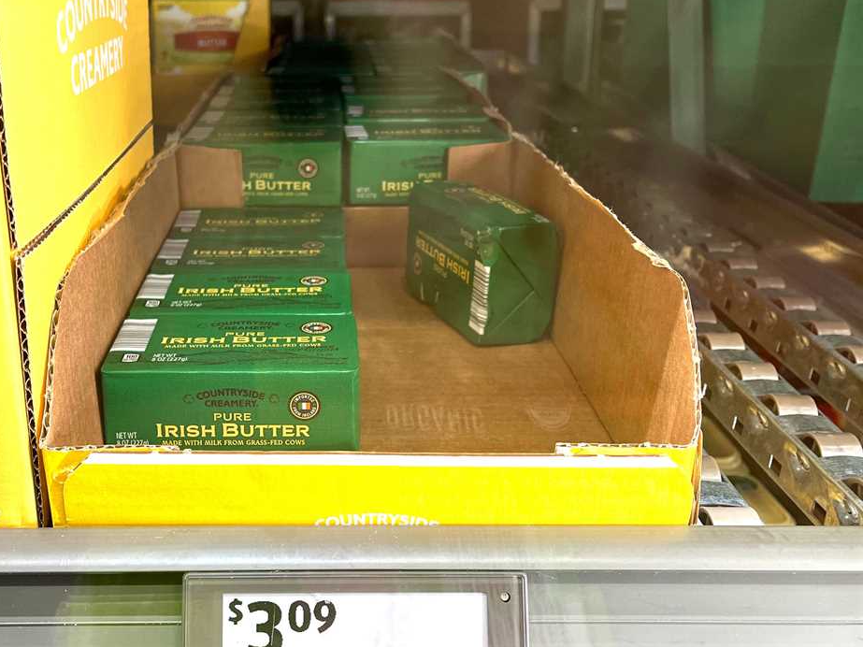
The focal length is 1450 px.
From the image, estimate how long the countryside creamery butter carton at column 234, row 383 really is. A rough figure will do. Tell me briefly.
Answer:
Probably 4 inches.
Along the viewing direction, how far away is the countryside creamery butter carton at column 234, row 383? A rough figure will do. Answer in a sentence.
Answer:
The depth is 24 inches.
